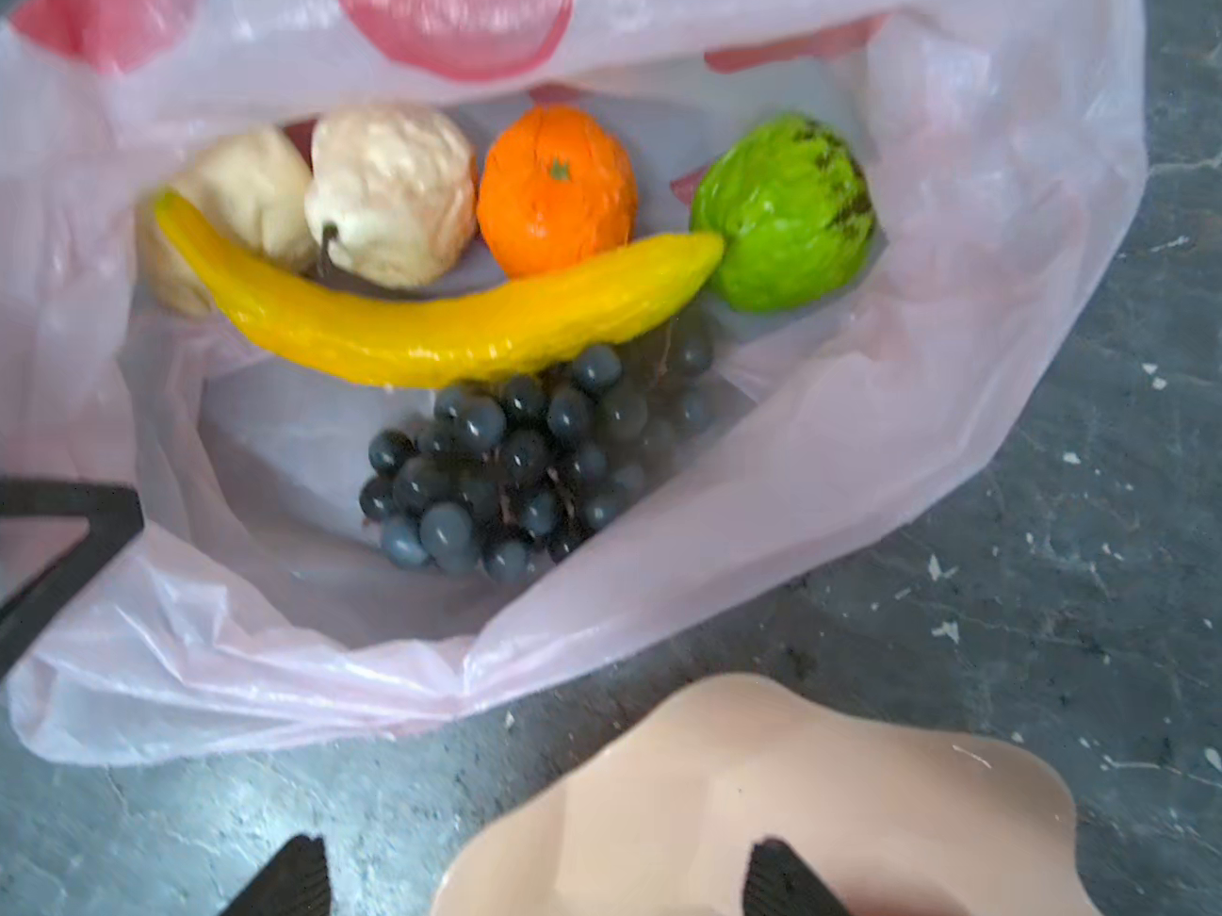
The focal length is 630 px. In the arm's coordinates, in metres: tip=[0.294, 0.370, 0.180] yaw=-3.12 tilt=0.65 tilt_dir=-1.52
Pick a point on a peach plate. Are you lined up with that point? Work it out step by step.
Peach plate: pixel (899, 821)
Where the gripper would land if lowered straight down: (542, 713)
Gap right in the picture ~ 0.128 m
Gap up in the picture ~ -0.032 m
Picture right, in the arm's axes = (cos(yaw), sin(yaw)) = (cos(-3.12), sin(-3.12)) = (-1.000, -0.022)
Picture up, in the arm's axes = (-sin(yaw), cos(yaw)) = (0.022, -1.000)
Move = gap right * picture right + gap up * picture up = 0.128 * (-1.000, -0.022) + (-0.032) * (0.022, -1.000) = (-0.129, 0.029) m
Goal = tip + move = (0.294, 0.370) + (-0.129, 0.029) = (0.165, 0.399) m
Length of the move = sqrt((-0.129)**2 + 0.029**2) = 0.132 m
Lined up (within 0.02 m)? 0.132 >= 0.02, so no
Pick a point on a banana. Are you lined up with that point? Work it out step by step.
Banana: pixel (439, 321)
Where the gripper would land if lowered straight down: (542, 713)
Gap right in the picture ~ -0.040 m
Gap up in the picture ~ 0.145 m
Picture right, in the arm's axes = (cos(yaw), sin(yaw)) = (cos(-3.12), sin(-3.12)) = (-1.000, -0.022)
Picture up, in the arm's axes = (-sin(yaw), cos(yaw)) = (0.022, -1.000)
Move = gap right * picture right + gap up * picture up = -0.040 * (-1.000, -0.022) + 0.145 * (0.022, -1.000) = (0.043, -0.144) m
Goal = tip + move = (0.294, 0.370) + (0.043, -0.144) = (0.337, 0.226) m
Length of the move = sqrt(0.043**2 + (-0.144)**2) = 0.150 m
Lined up (within 0.02 m)? 0.150 >= 0.02, so no
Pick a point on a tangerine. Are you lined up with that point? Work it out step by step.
Tangerine: pixel (557, 189)
Where the gripper would land if lowered straight down: (542, 713)
Gap right in the picture ~ 0.007 m
Gap up in the picture ~ 0.187 m
Picture right, in the arm's axes = (cos(yaw), sin(yaw)) = (cos(-3.12), sin(-3.12)) = (-1.000, -0.022)
Picture up, in the arm's axes = (-sin(yaw), cos(yaw)) = (0.022, -1.000)
Move = gap right * picture right + gap up * picture up = 0.007 * (-1.000, -0.022) + 0.187 * (0.022, -1.000) = (-0.003, -0.187) m
Goal = tip + move = (0.294, 0.370) + (-0.003, -0.187) = (0.291, 0.183) m
Length of the move = sqrt((-0.003)**2 + (-0.187)**2) = 0.187 m
Lined up (within 0.02 m)? 0.187 >= 0.02, so no
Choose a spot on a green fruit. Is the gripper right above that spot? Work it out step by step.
Green fruit: pixel (785, 214)
Where the gripper would land if lowered straight down: (542, 713)
Gap right in the picture ~ 0.087 m
Gap up in the picture ~ 0.166 m
Picture right, in the arm's axes = (cos(yaw), sin(yaw)) = (cos(-3.12), sin(-3.12)) = (-1.000, -0.022)
Picture up, in the arm's axes = (-sin(yaw), cos(yaw)) = (0.022, -1.000)
Move = gap right * picture right + gap up * picture up = 0.087 * (-1.000, -0.022) + 0.166 * (0.022, -1.000) = (-0.083, -0.168) m
Goal = tip + move = (0.294, 0.370) + (-0.083, -0.168) = (0.211, 0.202) m
Length of the move = sqrt((-0.083)**2 + (-0.168)**2) = 0.187 m
Lined up (within 0.02 m)? 0.187 >= 0.02, so no
